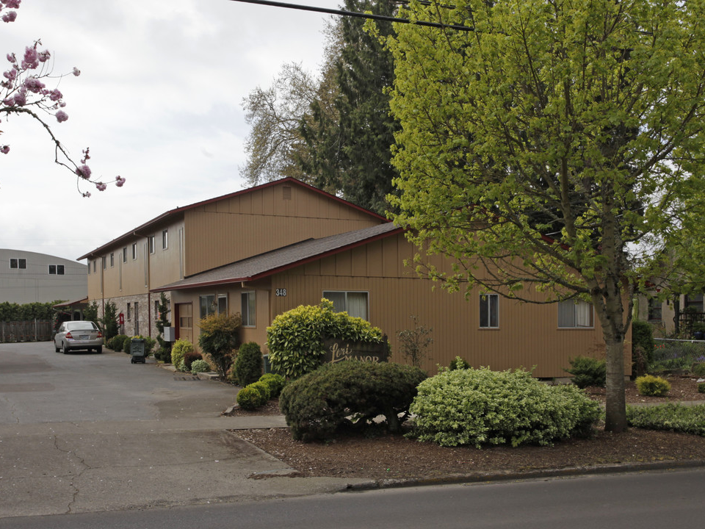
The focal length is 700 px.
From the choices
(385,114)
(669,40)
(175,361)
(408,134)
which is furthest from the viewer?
(385,114)

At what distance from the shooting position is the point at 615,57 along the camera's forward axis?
393 inches

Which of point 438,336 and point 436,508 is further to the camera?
point 438,336

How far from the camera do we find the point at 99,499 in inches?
297

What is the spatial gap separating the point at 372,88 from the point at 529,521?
28.5m

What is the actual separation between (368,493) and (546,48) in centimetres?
631

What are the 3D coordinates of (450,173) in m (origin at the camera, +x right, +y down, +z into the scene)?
(1.46, -1.36, 10.36)

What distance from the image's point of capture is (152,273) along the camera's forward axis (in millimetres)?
30195

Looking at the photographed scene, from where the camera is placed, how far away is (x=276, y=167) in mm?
39410

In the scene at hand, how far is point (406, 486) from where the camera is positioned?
27.7ft

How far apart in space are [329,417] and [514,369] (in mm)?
11461

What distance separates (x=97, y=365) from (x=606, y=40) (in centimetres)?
2166

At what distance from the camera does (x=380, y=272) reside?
19479mm

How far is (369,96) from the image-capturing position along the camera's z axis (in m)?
33.5

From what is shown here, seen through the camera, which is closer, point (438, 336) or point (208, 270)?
point (438, 336)

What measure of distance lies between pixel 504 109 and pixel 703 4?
2.99 metres

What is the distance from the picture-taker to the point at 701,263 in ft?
35.9

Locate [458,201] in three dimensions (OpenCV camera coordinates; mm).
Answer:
(1604, -950, 10503)

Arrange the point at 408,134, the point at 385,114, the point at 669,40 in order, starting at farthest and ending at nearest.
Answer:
the point at 385,114 → the point at 408,134 → the point at 669,40

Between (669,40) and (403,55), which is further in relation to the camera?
(403,55)

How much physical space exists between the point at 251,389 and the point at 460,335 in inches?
319

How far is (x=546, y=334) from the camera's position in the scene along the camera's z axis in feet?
69.6

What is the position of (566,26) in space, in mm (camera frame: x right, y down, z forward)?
(2922, -3253, 9469)
